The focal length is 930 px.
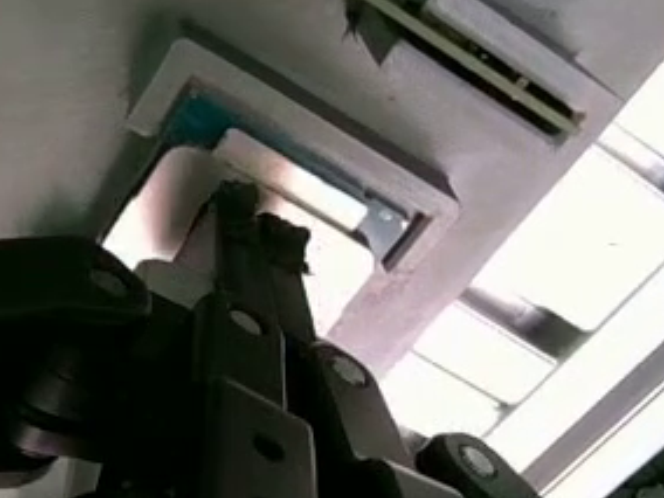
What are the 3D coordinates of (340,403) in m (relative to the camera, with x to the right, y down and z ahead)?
(0.001, 0.020, 0.118)

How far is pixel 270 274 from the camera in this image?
0.15m

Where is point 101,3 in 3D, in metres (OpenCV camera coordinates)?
(-0.038, -0.041, 0.154)

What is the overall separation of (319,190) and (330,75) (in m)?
0.02

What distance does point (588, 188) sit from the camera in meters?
0.19

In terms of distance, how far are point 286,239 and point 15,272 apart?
0.200 feet

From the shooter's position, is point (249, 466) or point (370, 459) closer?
point (249, 466)

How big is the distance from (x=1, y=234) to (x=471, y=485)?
0.10m

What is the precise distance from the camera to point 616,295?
20.3 centimetres

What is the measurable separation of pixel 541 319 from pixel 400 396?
3.4 centimetres

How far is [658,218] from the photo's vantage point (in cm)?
19.5

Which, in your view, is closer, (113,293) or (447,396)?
(113,293)

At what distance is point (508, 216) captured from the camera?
0.18 m

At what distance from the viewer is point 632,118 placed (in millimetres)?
184

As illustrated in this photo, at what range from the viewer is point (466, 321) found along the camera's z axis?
0.660 feet

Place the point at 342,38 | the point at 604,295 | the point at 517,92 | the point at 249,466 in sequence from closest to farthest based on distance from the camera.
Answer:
the point at 249,466 → the point at 517,92 → the point at 342,38 → the point at 604,295

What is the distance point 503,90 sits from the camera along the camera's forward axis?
0.14 meters

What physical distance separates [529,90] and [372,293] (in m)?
0.05

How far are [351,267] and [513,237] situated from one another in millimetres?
42

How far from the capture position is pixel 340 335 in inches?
7.46

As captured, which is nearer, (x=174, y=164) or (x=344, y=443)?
(x=344, y=443)

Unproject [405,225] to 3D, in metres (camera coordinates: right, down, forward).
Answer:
(0.012, -0.004, 0.168)

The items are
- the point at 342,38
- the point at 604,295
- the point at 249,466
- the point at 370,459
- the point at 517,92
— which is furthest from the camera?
the point at 604,295
